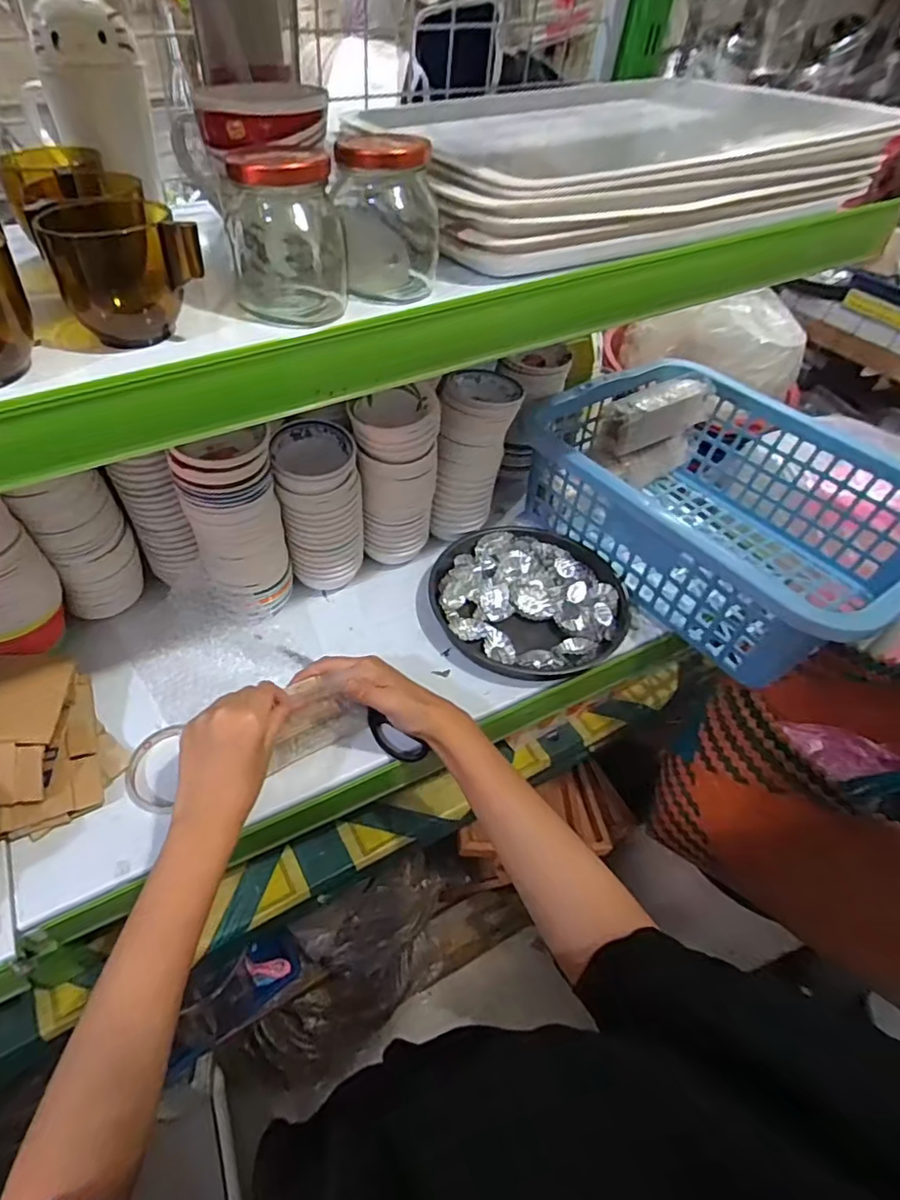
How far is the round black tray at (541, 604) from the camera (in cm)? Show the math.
Opposite edges: (430, 604), (629, 604)
Physical size ≈ 22.9 cm
Size in pixels = 629 - 430 = 199 px
Focal length ≈ 590 px
Depth = focal length * physical size / size in pixels = 590 * 22.9 / 199 = 67.9 cm
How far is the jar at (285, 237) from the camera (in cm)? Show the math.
Opposite edges: (280, 149), (291, 327)
Physical size ≈ 11.0 cm
Size in pixels = sqrt((291 - 280)^2 + (327 - 149)^2) = 178 px
Depth = focal length * physical size / size in pixels = 590 * 11.0 / 178 = 36.5 cm
